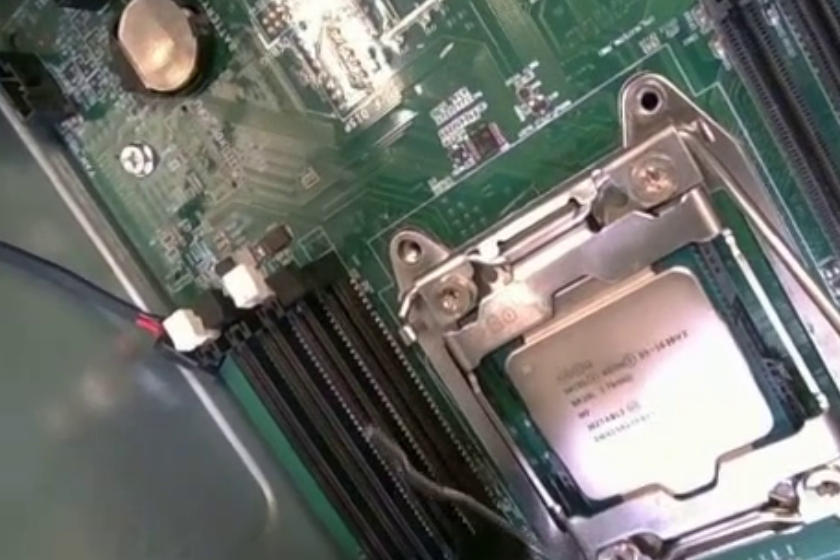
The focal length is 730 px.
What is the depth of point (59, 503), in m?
0.140
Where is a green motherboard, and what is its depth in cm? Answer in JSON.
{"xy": [402, 133], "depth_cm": 15.1}
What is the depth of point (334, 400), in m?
0.175
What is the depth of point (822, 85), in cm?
12.3
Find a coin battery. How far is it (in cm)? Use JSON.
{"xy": [161, 46], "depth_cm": 15.5}
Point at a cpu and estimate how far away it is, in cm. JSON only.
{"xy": [649, 382], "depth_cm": 14.5}
